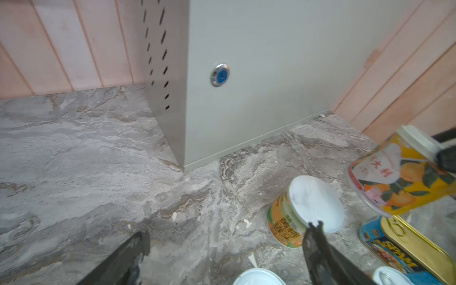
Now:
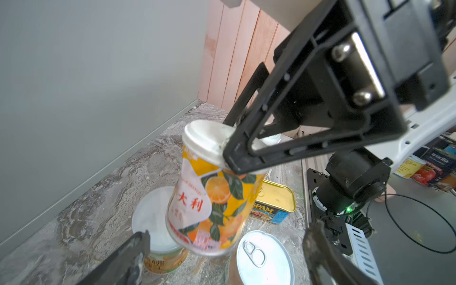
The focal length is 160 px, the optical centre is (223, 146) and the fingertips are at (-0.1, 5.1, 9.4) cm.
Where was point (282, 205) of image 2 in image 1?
[433, 268]
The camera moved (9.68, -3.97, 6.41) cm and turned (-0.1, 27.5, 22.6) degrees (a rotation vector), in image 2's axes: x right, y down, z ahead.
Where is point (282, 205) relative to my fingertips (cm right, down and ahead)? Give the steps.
In image 1: (433, 268)
Lens distortion: small
Without the rotation = (433, 268) rotated by (0.1, -27.5, -22.6) degrees = (316, 178)
Disparity in x = 316 - 282 = 34 px
Pixels from centre = 316 - 223 = 93 px
Depth = (focal length * move right - pixels from centre * move ahead) / disparity = (160 * 9.68 - 93 * 6.41) / 34 = (1548.8 - 596.13) / 34 = 952.67 / 34 = 28.0 cm
Right of the camera: about 10.4 cm
Down from the camera: about 9.6 cm
From the fingertips = (right, down, depth) - fingertips = (10.4, 9.6, 28.0) - (-0.1, 5.1, 9.4) = (10.5, 4.5, 18.6) cm
Would closing now pinch that exact spot? no
